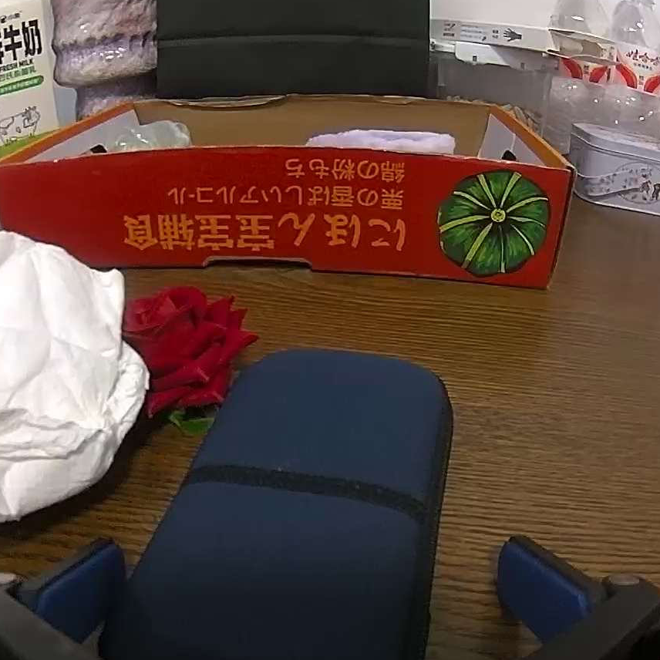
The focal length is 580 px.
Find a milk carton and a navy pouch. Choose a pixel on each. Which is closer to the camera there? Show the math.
Milk carton: pixel (10, 12), depth ≈ 40.0 cm
Navy pouch: pixel (284, 576), depth ≈ 12.0 cm
Compare the depths: 12.0 < 40.0
Closer to the camera: navy pouch
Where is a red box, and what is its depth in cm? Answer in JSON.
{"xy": [481, 214], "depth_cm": 27.2}
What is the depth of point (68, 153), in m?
0.36
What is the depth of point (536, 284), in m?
0.29
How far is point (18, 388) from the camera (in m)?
0.15
